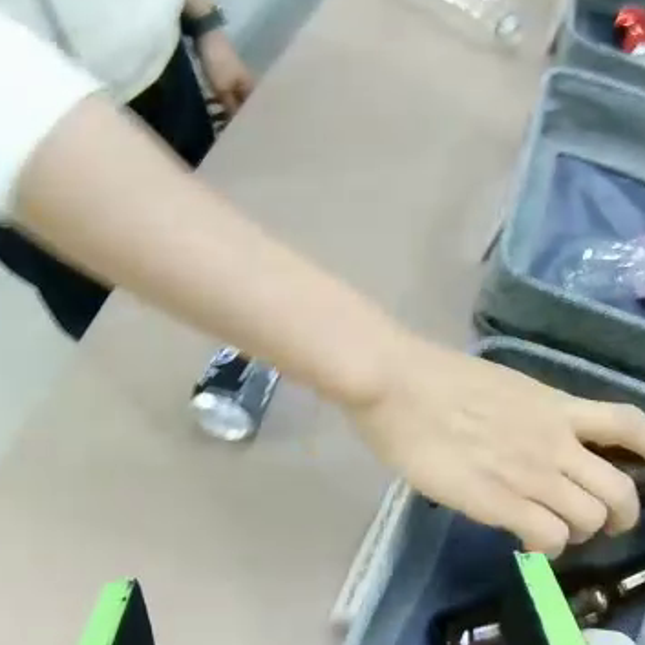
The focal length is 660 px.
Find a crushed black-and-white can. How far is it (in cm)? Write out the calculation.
Pixel: (234, 388)
Opposite edges: (199, 379), (263, 411)
Size in pixels = √((263 − 199)² + (411 − 379)²) = 72 px
Real size ≈ 5.5 cm
Distance from the camera = focal length × real size ÷ size in pixels = 660 × 5.5 ÷ 72 = 50.4 cm
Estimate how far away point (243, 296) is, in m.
0.304
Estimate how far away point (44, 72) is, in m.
0.301
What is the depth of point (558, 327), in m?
0.461
